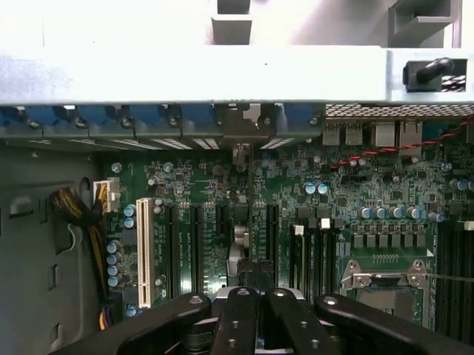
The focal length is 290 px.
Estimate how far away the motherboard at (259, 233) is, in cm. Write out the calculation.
Actual span ≈ 27.4 cm
Edge pixels: (107, 233), (437, 235)
Span in pixels = sqrt((437 - 107)^2 + (235 - 233)^2) = 330 px
Depth = focal length * actual span / span in pixels = 290 * 27.4 / 330 = 24.1 cm
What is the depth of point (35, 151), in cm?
16.2
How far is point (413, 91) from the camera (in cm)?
8.8
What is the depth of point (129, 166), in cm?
23.4
